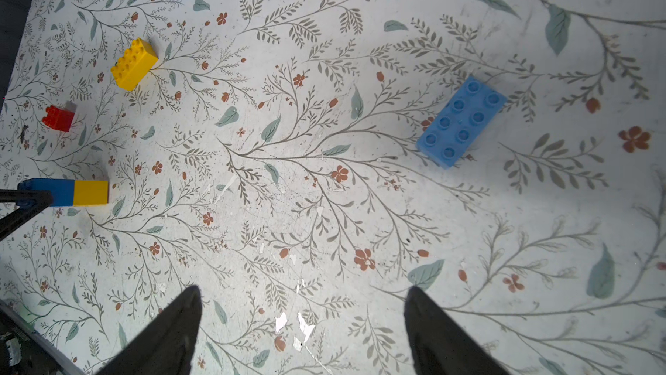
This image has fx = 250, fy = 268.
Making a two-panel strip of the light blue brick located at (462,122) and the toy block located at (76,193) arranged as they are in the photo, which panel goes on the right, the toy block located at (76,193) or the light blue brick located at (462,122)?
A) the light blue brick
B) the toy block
A

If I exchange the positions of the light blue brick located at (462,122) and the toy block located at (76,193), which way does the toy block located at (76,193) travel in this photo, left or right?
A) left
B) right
B

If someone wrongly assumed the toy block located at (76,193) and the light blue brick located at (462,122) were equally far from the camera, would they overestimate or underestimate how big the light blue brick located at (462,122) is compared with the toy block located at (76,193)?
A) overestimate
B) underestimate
A

